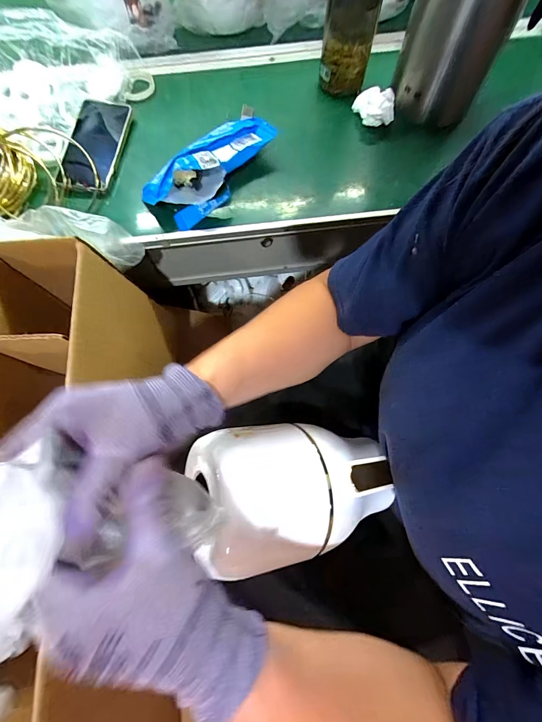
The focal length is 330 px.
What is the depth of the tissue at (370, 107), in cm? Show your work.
Endpoints: (351, 107), (394, 107)
True size ≈ 6.6 cm
Size in pixels = 394 - 351 = 43 px
Distance = focal length * true size / size in pixels = 330 * 6.6 / 43 = 50.7 cm
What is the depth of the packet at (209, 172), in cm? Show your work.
Endpoints: (273, 126), (175, 225)
True size ≈ 19.8 cm
Size in pixels = sqrt((273 - 175)^2 + (225 - 126)^2) = 139 px
Distance = focal length * true size / size in pixels = 330 * 19.8 / 139 = 47.0 cm
